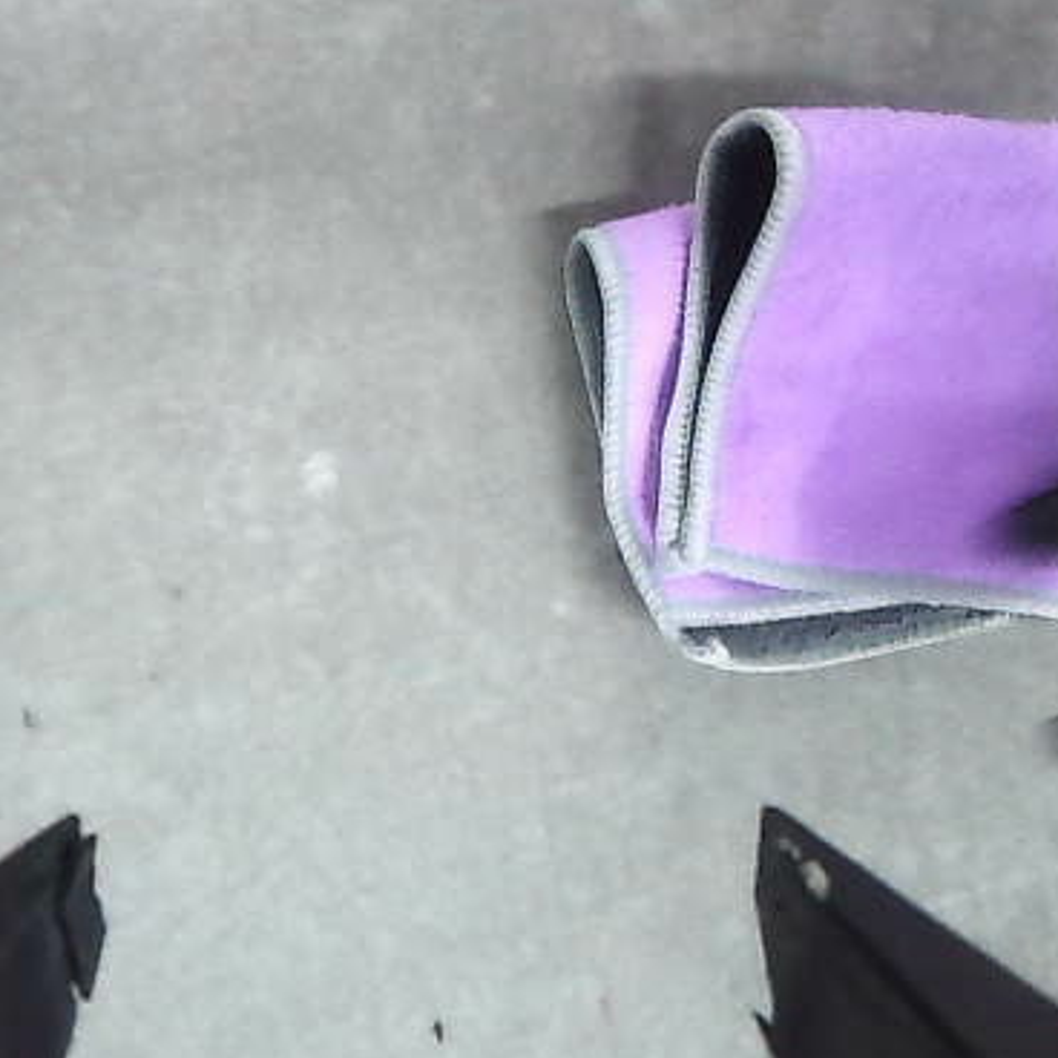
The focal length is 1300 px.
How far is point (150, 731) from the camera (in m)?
0.30
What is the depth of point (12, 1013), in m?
0.10
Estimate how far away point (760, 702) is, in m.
0.34
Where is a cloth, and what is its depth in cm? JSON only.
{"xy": [832, 355], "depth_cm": 31.7}
